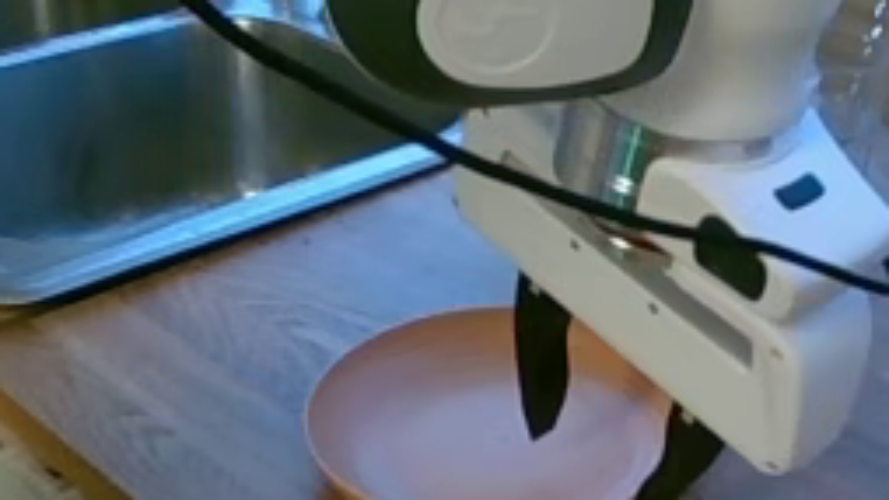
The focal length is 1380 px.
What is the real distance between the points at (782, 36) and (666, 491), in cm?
21.5
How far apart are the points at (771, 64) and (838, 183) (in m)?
0.058
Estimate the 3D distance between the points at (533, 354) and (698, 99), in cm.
19.3
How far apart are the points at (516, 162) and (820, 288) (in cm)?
15.7
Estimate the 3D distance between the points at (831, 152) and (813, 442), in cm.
10.5
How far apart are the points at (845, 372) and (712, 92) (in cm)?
11.3
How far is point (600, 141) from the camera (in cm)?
47.2
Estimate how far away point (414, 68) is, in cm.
40.1
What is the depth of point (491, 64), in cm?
40.1
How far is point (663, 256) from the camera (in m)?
0.505
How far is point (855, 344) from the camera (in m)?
0.487
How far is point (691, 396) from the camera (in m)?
0.531
